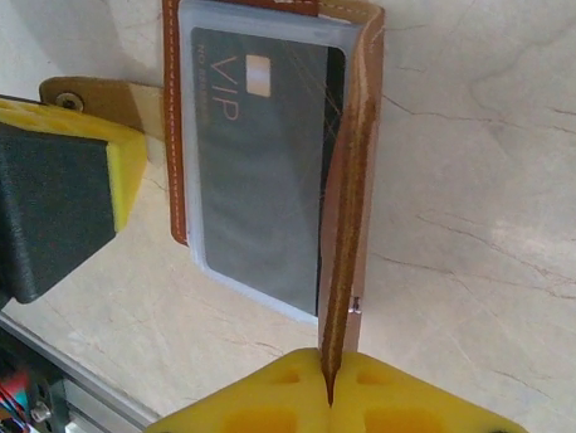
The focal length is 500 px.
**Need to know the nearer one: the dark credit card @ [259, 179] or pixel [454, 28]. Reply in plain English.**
That would be pixel [454, 28].

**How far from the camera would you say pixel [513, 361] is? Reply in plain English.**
The camera is 15.0 cm from pixel [513, 361].

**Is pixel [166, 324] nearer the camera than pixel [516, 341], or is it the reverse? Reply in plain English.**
Pixel [516, 341] is nearer.

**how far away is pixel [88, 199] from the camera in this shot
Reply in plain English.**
It's 16.7 cm away.

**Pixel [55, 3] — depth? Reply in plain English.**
That's 20.0 cm.

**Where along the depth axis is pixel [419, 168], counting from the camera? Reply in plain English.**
I'd estimate 14.2 cm.

